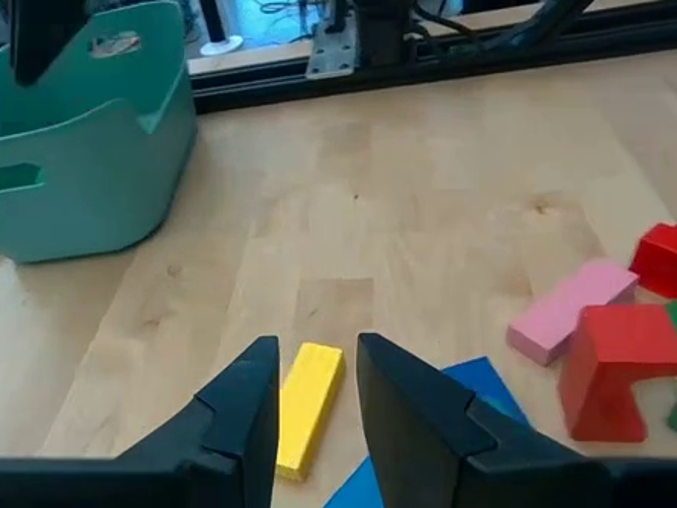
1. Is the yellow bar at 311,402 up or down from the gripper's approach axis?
down
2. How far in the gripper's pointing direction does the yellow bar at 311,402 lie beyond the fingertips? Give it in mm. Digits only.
119
